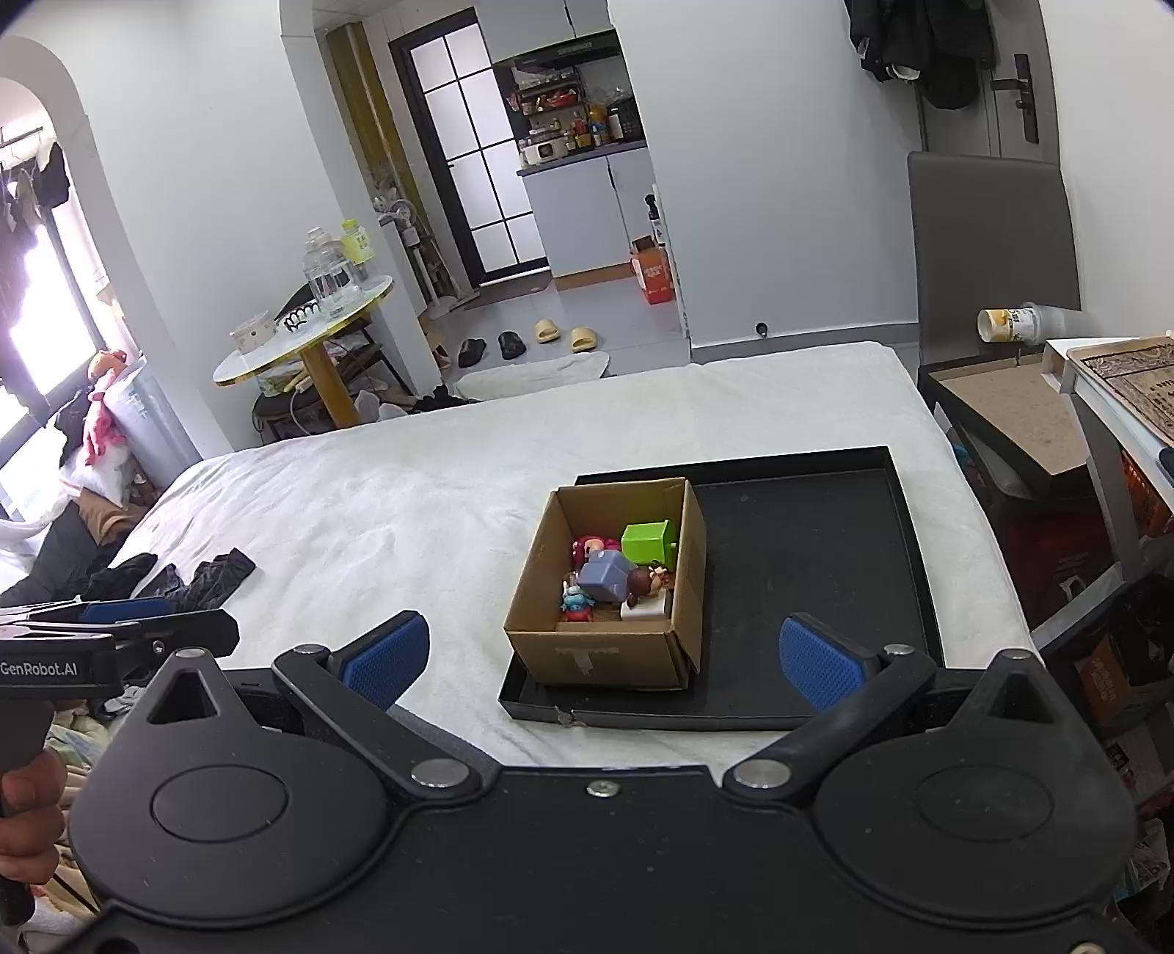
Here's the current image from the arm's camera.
Input: Is the cardboard box at pixel (633,654) wider than 0.09 meters in width?
[A] Yes
[B] No
Output: A
Input: Horizontally in the photo, is the path from the black tray at pixel (813,534) to the cardboard box at pixel (633,654) to the right or to the left?
[A] right
[B] left
Output: B
